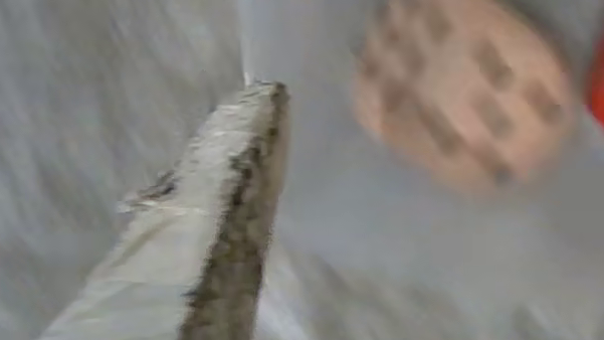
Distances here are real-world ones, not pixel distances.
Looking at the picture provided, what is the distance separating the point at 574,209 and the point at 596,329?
65 millimetres

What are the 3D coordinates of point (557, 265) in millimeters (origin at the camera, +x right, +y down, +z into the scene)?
(104, 40, 254)

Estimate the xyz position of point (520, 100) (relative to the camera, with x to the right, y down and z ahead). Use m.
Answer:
(0.060, -0.019, 0.171)

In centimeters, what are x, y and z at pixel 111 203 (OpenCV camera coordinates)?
(-9.0, 1.6, 34.0)

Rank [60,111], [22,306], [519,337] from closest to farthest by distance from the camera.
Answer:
[519,337] → [60,111] → [22,306]

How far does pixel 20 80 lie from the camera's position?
0.317m

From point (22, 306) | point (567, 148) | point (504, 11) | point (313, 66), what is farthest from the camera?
point (22, 306)

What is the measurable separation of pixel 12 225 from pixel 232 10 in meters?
0.202

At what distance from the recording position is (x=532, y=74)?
0.555ft

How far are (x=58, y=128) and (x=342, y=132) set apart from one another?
0.461 ft

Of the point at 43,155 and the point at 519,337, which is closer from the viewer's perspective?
the point at 519,337

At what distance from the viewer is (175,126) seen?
29.4 cm

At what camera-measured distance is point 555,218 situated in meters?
0.242

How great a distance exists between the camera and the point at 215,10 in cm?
25.4

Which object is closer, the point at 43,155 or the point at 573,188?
the point at 573,188

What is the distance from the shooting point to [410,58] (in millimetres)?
175

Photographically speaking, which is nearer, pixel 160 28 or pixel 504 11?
pixel 504 11

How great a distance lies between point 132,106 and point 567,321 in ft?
0.690

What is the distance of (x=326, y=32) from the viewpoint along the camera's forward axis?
0.239 m

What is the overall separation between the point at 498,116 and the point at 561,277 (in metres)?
0.115

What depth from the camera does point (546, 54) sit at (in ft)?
0.563

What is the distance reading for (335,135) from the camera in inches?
10.32

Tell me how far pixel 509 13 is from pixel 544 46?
14mm
